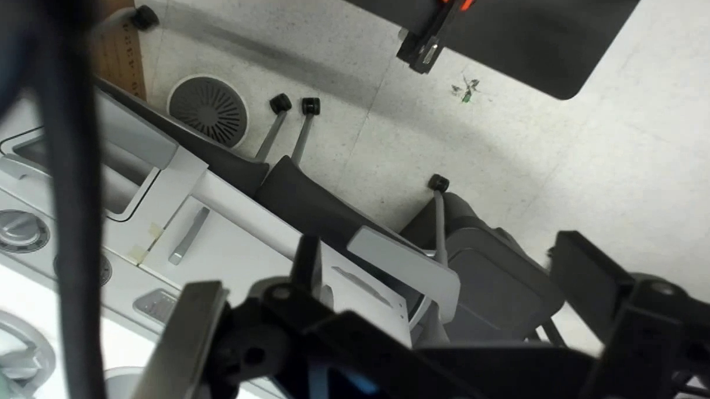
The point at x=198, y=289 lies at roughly 11.2 centimetres from the camera.
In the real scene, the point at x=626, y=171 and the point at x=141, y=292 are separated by 139.4 centimetres, point to point.
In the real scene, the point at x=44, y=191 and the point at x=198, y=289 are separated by 52.1 centimetres, point to point.
